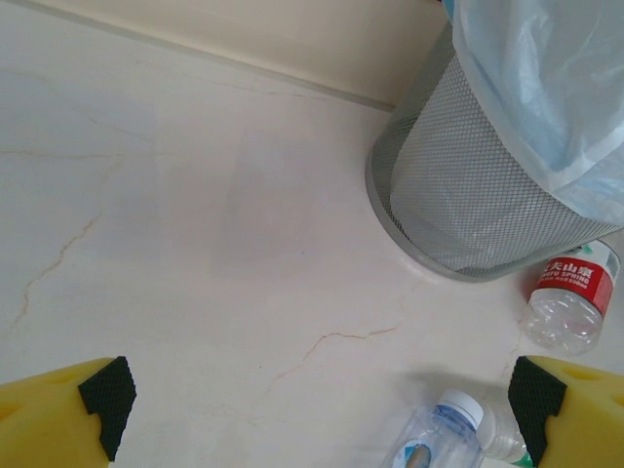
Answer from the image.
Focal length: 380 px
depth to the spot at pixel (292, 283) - 33.7 cm
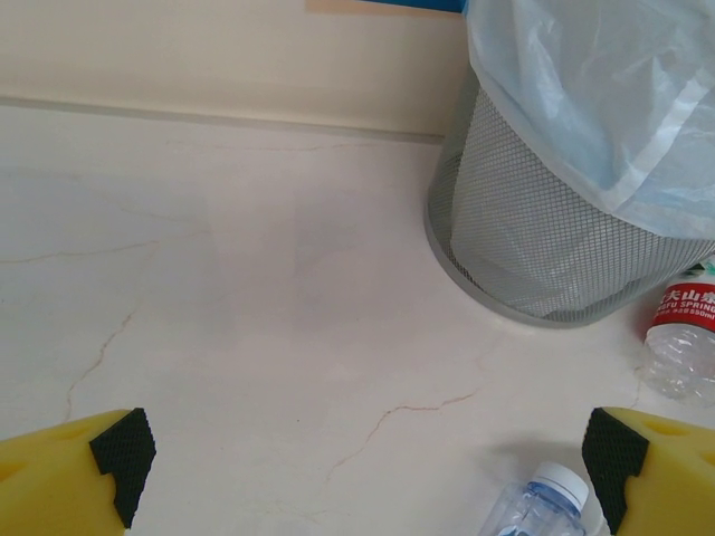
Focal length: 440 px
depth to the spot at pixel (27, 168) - 39.8 cm
